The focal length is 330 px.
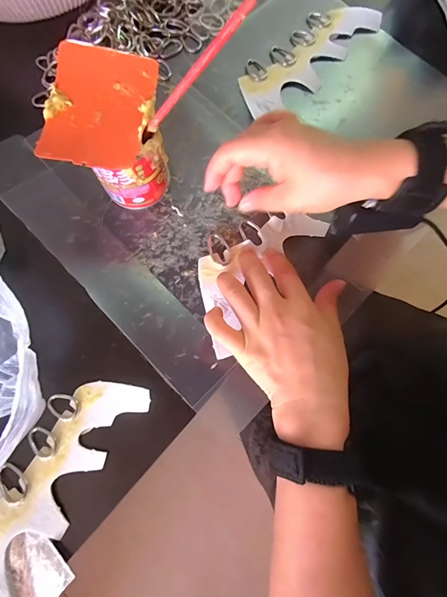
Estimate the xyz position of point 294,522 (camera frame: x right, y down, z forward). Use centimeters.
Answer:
(4.7, 14.8, 21.6)

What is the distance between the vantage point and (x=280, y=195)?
25.4 cm

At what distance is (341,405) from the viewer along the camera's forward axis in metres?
0.224

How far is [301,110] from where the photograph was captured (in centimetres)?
34.7

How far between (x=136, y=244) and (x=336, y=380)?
0.703 ft

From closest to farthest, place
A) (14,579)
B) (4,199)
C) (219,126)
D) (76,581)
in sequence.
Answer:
(14,579) < (4,199) < (219,126) < (76,581)

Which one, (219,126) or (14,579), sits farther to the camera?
(219,126)

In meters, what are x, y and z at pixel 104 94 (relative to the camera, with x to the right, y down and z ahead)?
(-0.097, -0.166, 0.266)

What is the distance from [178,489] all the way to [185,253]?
0.873 meters

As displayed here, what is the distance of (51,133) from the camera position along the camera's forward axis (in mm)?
256

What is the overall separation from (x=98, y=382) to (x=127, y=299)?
0.075 meters

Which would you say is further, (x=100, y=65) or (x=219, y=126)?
(x=219, y=126)

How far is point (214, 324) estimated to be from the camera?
0.248 meters

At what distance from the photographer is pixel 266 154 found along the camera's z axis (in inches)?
9.29

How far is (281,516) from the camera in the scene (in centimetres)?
22.3

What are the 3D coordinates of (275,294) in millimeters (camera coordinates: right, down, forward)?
(41, -3, 255)

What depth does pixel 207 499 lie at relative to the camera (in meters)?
0.938

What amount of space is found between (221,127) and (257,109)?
1.64 inches

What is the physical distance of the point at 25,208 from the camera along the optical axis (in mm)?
308

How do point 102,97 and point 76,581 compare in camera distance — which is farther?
point 76,581

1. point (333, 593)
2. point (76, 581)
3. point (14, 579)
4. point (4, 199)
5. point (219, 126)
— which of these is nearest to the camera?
point (333, 593)

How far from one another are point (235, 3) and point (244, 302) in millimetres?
366

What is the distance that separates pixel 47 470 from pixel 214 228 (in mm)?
252
